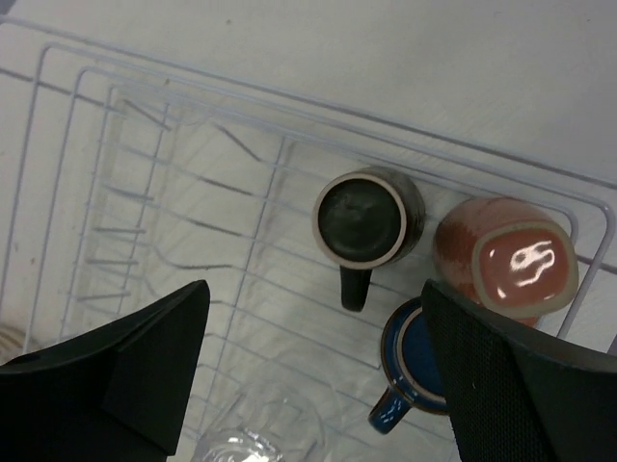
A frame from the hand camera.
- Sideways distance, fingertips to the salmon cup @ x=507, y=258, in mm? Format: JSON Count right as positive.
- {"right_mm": 85}
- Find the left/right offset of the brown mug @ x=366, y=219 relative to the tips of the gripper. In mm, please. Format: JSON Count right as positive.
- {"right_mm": 27}
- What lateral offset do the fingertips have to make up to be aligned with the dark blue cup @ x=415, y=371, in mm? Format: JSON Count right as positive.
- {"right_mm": 51}
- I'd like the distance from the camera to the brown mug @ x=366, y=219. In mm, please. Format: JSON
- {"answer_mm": 191}
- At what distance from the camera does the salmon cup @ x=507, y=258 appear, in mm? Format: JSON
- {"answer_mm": 166}
